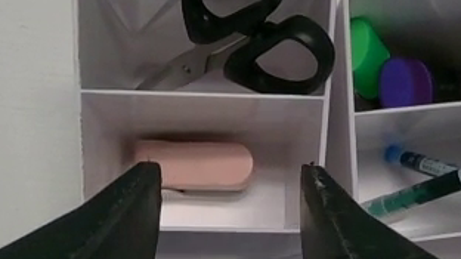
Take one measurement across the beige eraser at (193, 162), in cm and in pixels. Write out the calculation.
Physical size ≈ 2.3 cm
Opposite edges: (193, 142), (193, 190)
Size in pixels = 190 - 142 = 48 px
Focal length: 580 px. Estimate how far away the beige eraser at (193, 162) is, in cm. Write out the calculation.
Distance = focal length × physical size / size in pixels = 580 × 2.3 / 48 = 27.8 cm
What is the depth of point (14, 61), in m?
0.34
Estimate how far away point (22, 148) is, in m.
0.33
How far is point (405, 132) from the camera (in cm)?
27.2
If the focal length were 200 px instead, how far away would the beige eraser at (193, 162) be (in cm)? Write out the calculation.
Distance = focal length × physical size / size in pixels = 200 × 2.3 / 48 = 9.6 cm
